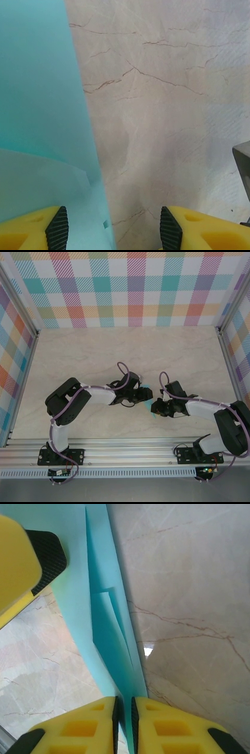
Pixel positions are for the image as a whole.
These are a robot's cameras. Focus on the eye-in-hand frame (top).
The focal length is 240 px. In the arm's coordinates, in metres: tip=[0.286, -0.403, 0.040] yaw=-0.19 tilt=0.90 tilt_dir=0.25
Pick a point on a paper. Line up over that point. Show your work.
Paper: pixel (1, 98)
Spot straight below the gripper: (81, 204)
Error right in the picture: about -0.032 m
Error up in the picture: about 0.047 m
Picture right, in the arm's axes = (cos(yaw), sin(yaw)) = (cos(-0.19), sin(-0.19)) = (0.982, -0.189)
Picture up, in the arm's axes = (-sin(yaw), cos(yaw)) = (0.189, 0.982)
Move = error right * picture right + error up * picture up = -0.032 * (0.982, -0.189) + 0.047 * (0.189, 0.982) = (-0.023, 0.052) m
Target = tip + move = (0.286, -0.403) + (-0.023, 0.052) = (0.263, -0.351) m
Length of the move = sqrt((-0.023)^2 + 0.052^2) = 0.057 m
Already lined up (within 0.02 m)? 0.057 >= 0.02, so no
